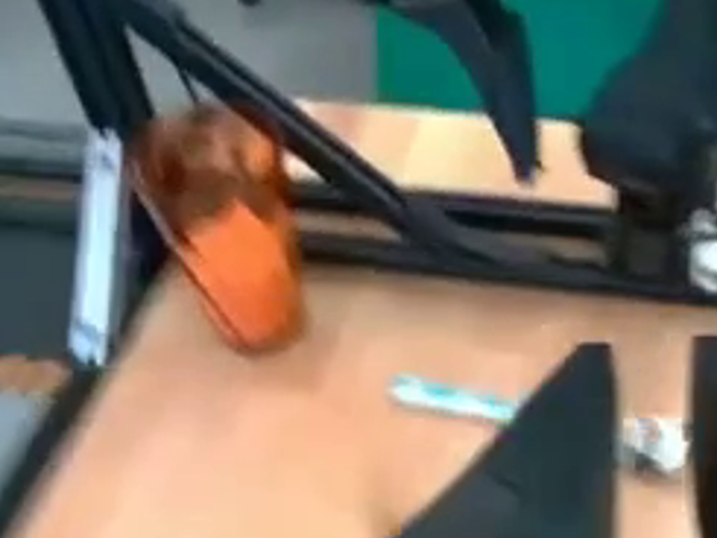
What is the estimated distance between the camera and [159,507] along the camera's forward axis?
1.987 ft

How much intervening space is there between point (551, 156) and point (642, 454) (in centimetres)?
29.0

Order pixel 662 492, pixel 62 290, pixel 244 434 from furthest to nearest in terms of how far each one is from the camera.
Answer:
pixel 62 290 → pixel 244 434 → pixel 662 492

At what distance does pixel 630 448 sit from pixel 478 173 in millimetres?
280

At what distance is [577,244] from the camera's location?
0.691 m

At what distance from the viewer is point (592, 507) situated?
2.66 inches

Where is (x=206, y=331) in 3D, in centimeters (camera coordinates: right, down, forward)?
(-10.2, 4.3, 70.0)

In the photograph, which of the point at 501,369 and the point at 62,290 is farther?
the point at 62,290

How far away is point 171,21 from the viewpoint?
1.970 feet

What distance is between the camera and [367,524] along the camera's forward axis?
1.877 feet

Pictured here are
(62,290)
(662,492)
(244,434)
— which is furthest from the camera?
(62,290)

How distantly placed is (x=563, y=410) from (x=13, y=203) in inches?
30.43

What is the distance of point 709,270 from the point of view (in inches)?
25.01

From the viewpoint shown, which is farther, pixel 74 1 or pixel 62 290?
pixel 62 290

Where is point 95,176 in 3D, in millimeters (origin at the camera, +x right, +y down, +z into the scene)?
(-173, -63, 685)

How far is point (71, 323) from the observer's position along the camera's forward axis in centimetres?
70.3

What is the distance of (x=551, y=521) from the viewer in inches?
2.57

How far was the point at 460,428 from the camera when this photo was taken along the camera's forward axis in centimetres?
60.8

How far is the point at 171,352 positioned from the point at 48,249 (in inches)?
6.13

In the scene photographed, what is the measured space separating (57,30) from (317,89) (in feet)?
5.463

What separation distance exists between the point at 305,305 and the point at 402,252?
0.078m

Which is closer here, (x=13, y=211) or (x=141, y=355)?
(x=141, y=355)

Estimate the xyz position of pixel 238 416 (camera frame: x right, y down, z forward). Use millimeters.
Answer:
(-73, 94, 643)
